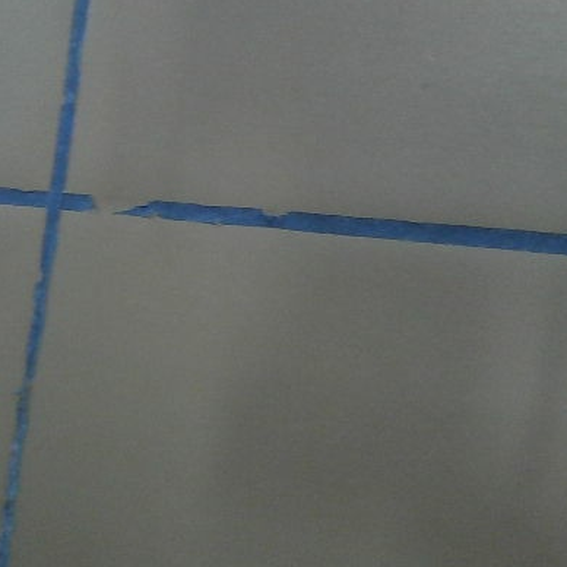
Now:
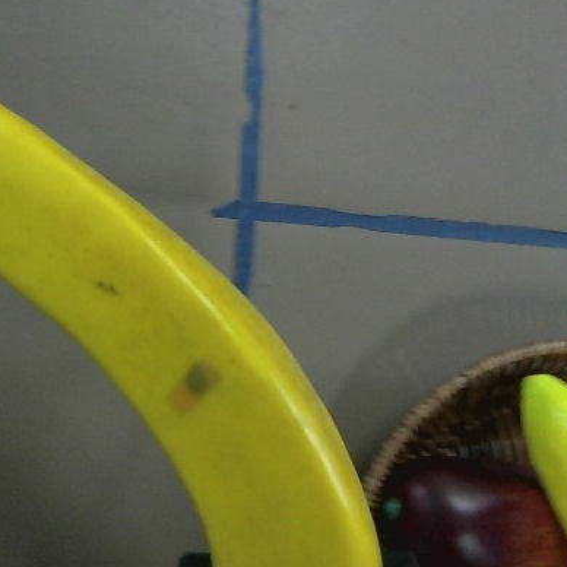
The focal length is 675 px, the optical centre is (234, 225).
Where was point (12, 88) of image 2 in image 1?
[528, 143]
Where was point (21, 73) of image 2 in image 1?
[537, 127]
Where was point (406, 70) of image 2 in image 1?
out of view
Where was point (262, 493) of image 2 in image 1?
out of view
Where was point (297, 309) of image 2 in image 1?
out of view
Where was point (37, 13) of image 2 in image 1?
[553, 64]
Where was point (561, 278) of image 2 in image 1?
out of view
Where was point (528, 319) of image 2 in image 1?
out of view
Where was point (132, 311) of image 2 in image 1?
out of view
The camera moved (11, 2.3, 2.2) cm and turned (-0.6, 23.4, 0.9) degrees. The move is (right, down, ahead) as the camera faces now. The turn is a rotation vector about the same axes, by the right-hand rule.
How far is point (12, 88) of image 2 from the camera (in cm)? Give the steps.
Match in image 1: (528, 143)
Lens distortion: small
Without the rotation = (528, 143) rotated by (0.6, -23.4, -0.9) degrees = (235, 141)
Disparity in x = 235 − 12 = 223 px
Pixels from centre = 235 − 234 = 1 px
Depth = (focal length × move right − pixels from centre × move ahead) ÷ disparity = (675 × 11 − 1 × 2.2) ÷ 223 = (7425 − 2.2) ÷ 223 = 7422.8 ÷ 223 = 33.3 cm
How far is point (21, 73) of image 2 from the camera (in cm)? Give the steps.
Match in image 1: (537, 127)
Lens distortion: small
Without the rotation = (537, 127) rotated by (0.6, -23.4, -0.9) degrees = (242, 126)
Disparity in x = 242 − 21 = 221 px
Pixels from centre = 242 − 234 = 8 px
Depth = (focal length × move right − pixels from centre × move ahead) ÷ disparity = (675 × 11 − 8 × 2.2) ÷ 221 = (7425 − 17.6) ÷ 221 = 7407.4 ÷ 221 = 33.5 cm
